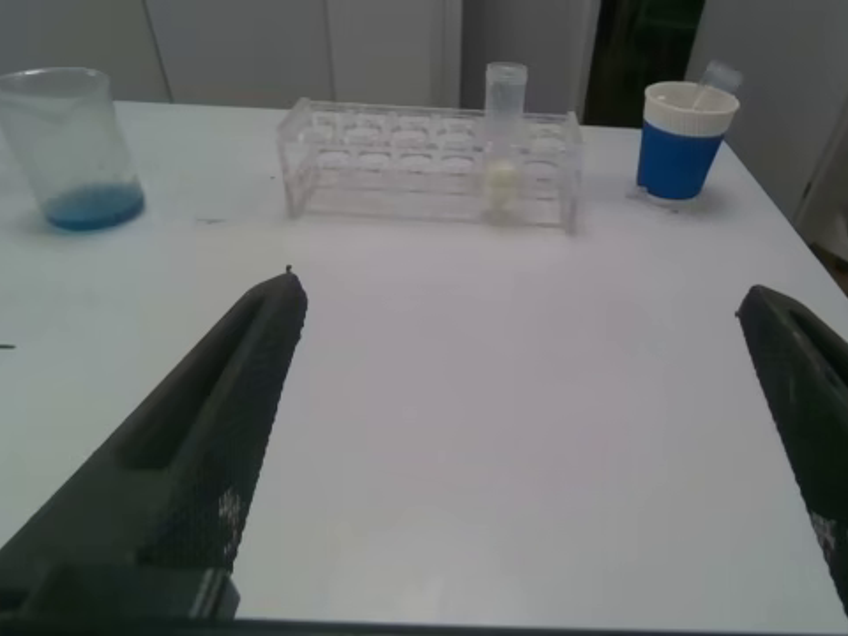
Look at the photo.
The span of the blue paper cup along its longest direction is 10.0 centimetres.
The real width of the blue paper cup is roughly 6.4 centimetres.
